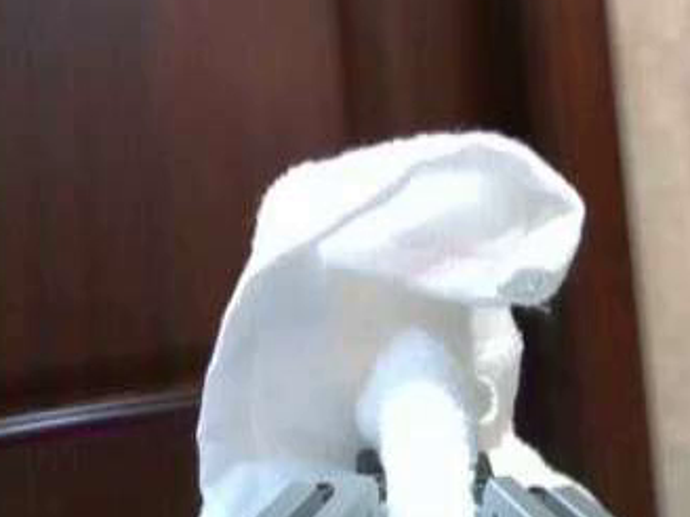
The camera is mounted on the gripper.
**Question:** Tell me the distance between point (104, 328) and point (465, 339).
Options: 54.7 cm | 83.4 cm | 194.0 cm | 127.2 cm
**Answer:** 54.7 cm

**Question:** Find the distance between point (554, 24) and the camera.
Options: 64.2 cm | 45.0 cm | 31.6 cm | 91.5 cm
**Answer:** 64.2 cm

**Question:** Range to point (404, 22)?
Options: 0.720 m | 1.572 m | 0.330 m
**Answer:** 0.720 m

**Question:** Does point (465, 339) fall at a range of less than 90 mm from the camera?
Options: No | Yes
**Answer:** No

